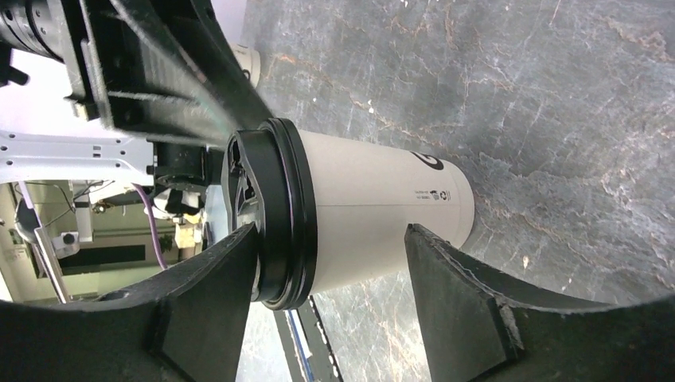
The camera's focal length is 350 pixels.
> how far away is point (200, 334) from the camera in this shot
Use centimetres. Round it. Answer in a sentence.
From the viewpoint of this photo, point (200, 334) is 8 centimetres away.
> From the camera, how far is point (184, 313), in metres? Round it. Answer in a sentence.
In this image, the depth of point (184, 313) is roughly 0.08 metres.
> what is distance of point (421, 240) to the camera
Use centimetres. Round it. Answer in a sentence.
Point (421, 240) has a depth from the camera of 12 centimetres.
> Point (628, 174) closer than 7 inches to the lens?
Yes.
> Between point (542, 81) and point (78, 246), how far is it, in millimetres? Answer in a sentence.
The estimated distance from point (542, 81) to point (78, 246) is 1057 millimetres.
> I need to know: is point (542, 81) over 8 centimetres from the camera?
Yes.
